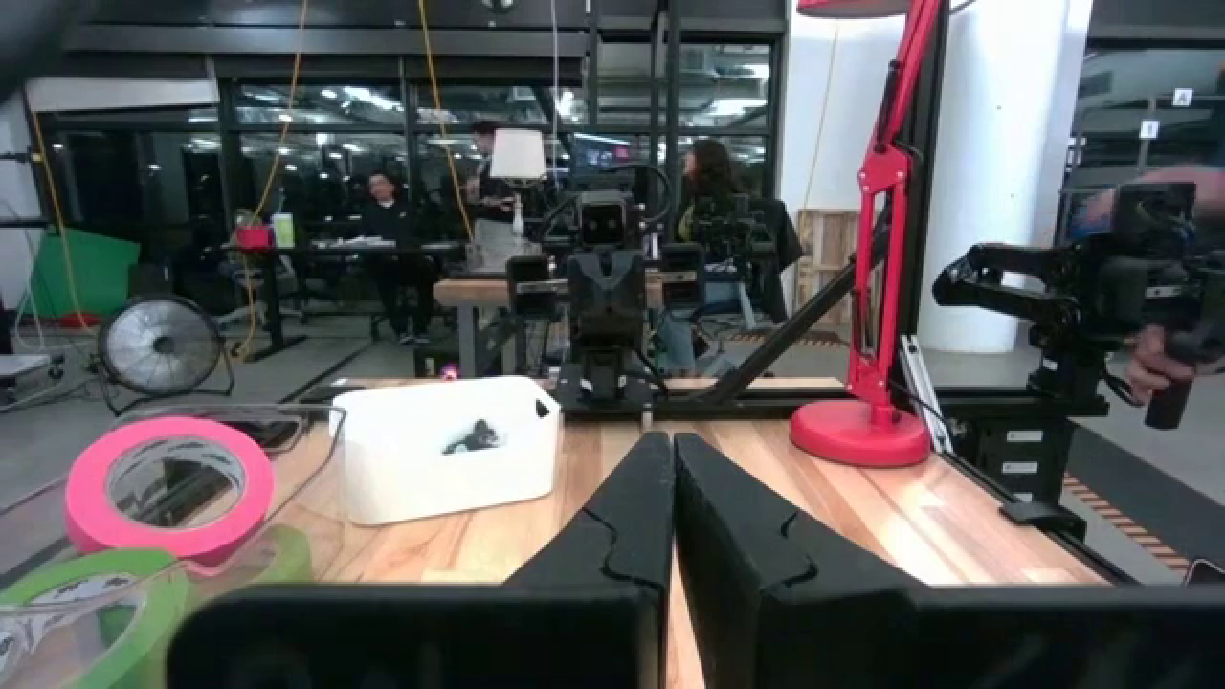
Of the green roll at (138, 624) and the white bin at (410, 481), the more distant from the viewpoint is the white bin.
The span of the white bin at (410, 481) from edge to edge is 178mm.
